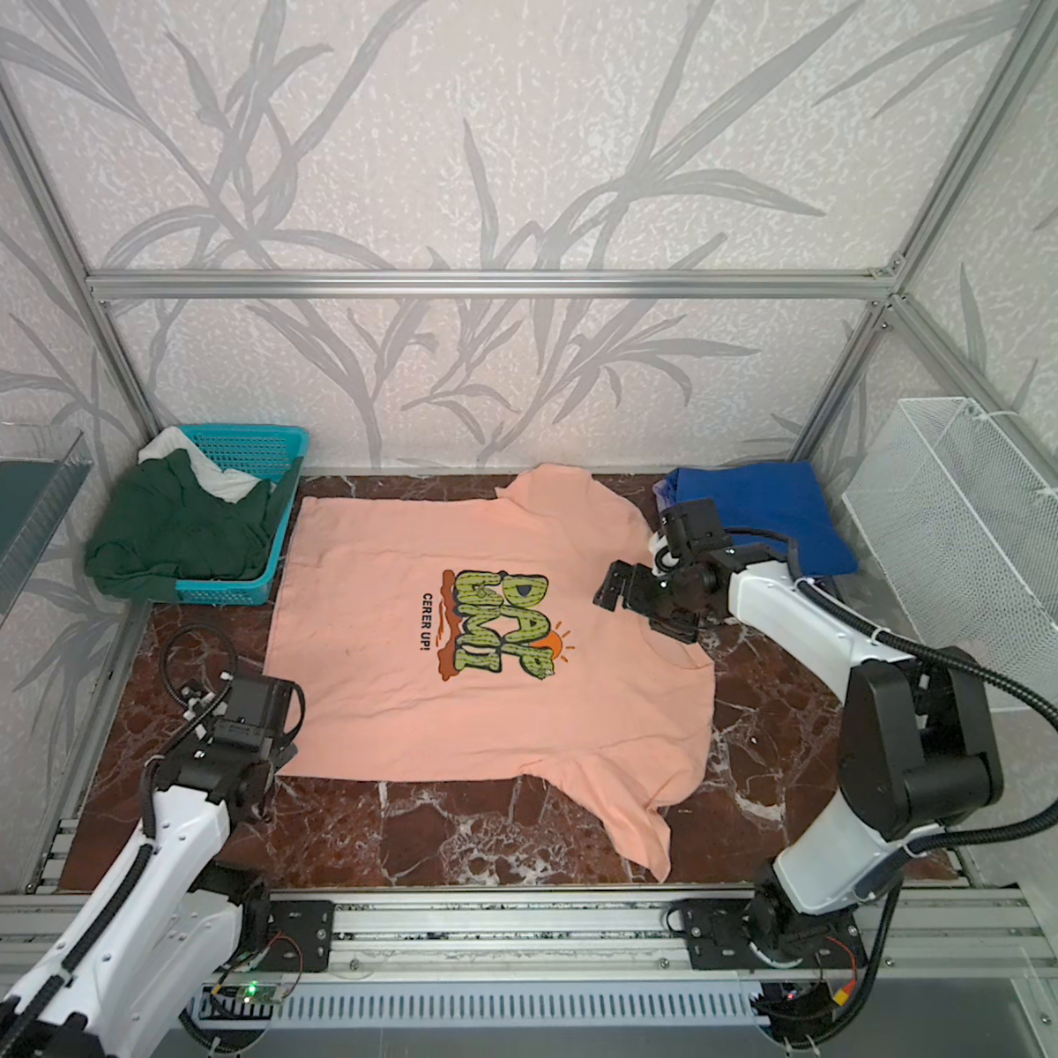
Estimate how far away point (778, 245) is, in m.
0.955
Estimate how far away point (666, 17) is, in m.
0.745
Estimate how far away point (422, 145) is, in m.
0.848
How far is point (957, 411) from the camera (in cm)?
82.9
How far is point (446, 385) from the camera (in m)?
1.147
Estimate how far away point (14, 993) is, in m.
0.415
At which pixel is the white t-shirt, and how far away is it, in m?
(231, 485), 1.210 m
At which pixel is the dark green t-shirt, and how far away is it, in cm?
(153, 528), 105.8 cm
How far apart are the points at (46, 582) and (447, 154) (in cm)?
80.8
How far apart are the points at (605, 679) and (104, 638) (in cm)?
79.8
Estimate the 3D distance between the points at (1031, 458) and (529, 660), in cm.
66.2
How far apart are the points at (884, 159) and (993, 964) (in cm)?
99.5
